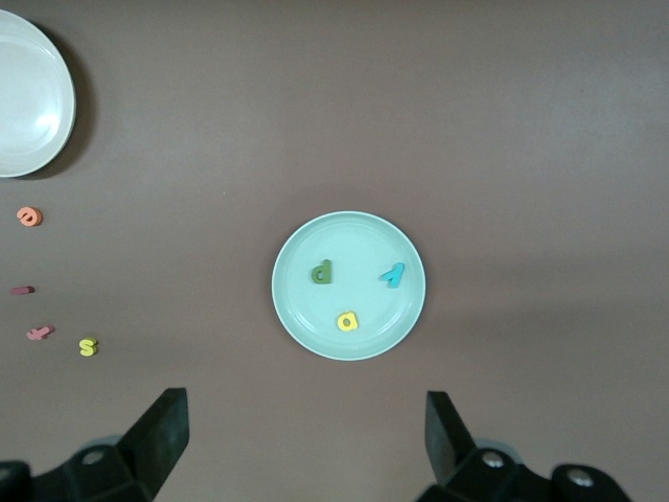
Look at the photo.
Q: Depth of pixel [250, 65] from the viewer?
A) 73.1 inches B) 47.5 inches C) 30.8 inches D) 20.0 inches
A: D
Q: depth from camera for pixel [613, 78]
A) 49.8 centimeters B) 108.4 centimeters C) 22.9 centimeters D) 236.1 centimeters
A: A
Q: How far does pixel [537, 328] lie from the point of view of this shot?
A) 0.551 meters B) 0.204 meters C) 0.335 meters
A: A
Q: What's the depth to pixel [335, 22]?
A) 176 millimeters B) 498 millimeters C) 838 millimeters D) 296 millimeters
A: B
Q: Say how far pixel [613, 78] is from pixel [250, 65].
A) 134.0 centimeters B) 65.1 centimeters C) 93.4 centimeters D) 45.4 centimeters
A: D
